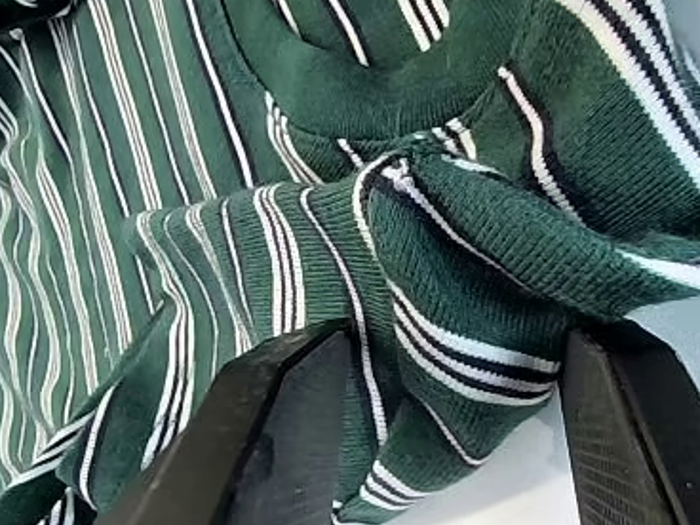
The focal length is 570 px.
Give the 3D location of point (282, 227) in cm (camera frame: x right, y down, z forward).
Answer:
(-1.4, -0.7, 12.6)

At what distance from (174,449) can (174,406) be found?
0.11 m

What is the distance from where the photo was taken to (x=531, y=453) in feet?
0.34

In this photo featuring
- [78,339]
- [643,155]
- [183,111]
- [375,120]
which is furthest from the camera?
[78,339]

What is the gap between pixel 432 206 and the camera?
0.09 m

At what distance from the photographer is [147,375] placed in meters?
0.18

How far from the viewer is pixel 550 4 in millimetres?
81

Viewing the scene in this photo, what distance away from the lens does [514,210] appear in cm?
7.7

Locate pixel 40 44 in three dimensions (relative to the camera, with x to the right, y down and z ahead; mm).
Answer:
(-127, -90, 264)

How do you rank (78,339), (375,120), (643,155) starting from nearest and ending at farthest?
(643,155)
(375,120)
(78,339)

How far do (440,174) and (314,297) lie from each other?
1.63 inches

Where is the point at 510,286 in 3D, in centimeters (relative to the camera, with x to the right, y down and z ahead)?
(2.4, 0.3, 8.2)

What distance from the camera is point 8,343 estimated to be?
0.33 meters

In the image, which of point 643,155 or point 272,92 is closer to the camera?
point 643,155

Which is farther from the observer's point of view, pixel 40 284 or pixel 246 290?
pixel 40 284

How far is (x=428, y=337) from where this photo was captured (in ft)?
0.29

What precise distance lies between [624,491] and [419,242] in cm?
4.4

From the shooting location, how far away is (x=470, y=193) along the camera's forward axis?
8.3cm

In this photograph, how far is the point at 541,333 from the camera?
0.08 meters

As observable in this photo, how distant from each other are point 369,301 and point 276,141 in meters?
0.06

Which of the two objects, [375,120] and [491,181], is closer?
[491,181]

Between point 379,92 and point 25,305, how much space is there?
0.807 ft
